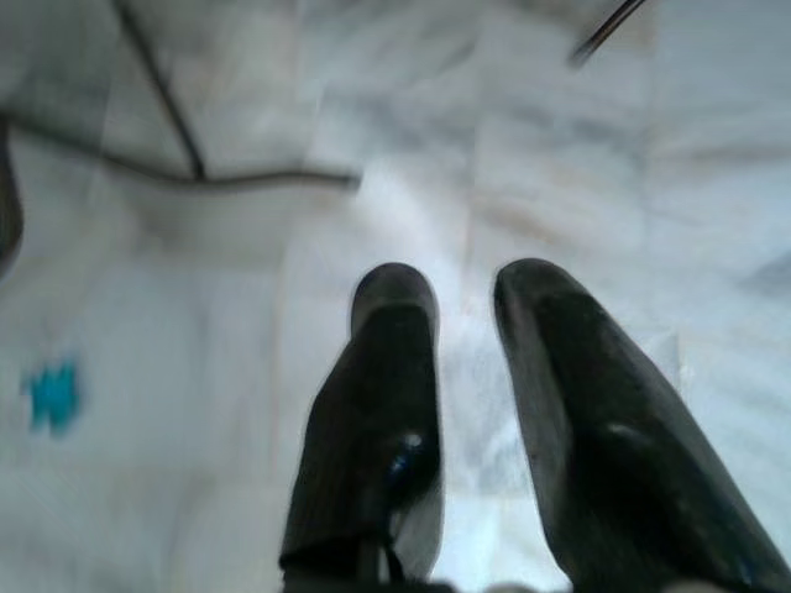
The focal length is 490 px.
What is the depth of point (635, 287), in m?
0.782
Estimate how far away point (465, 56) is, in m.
0.881
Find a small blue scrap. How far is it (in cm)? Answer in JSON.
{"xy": [53, 389], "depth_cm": 69.8}
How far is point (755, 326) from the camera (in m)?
0.782
